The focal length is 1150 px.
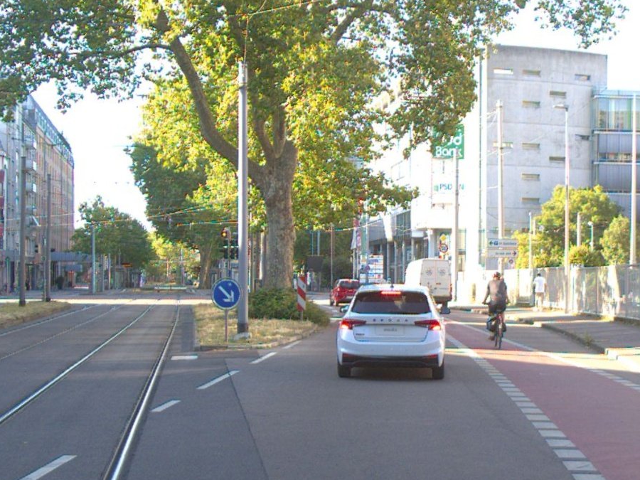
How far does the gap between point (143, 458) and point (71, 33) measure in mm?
27928

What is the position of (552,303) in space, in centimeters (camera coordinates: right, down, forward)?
(1147, 298, 5622)

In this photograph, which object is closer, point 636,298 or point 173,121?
point 636,298

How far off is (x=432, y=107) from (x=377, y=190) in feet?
54.8

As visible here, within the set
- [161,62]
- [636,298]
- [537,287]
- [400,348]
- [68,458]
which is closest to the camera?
[68,458]

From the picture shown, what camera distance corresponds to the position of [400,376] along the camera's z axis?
60.3 feet

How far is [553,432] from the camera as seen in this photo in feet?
38.7

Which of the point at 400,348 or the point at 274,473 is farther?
the point at 400,348

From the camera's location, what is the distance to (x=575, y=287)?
49921 mm

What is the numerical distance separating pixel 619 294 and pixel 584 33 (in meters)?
9.90

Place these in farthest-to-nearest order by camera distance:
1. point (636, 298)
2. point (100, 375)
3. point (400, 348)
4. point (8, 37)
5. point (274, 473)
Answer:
point (636, 298)
point (8, 37)
point (100, 375)
point (400, 348)
point (274, 473)

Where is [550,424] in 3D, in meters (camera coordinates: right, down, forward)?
(2.52, 1.92, 12.42)

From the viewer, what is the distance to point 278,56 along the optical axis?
30970 mm

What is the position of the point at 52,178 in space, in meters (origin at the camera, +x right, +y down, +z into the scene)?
(-14.38, -3.11, 62.20)

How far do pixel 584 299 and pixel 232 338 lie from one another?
965 inches

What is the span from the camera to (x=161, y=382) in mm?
17134

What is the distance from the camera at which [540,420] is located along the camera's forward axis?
42.2 feet

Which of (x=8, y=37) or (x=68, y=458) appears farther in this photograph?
(x=8, y=37)

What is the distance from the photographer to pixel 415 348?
17296 millimetres

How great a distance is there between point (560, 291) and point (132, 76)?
24.5 m

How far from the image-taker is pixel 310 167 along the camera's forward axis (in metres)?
46.3

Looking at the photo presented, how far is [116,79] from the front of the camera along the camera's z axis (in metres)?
39.6

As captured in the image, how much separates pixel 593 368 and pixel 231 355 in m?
7.00
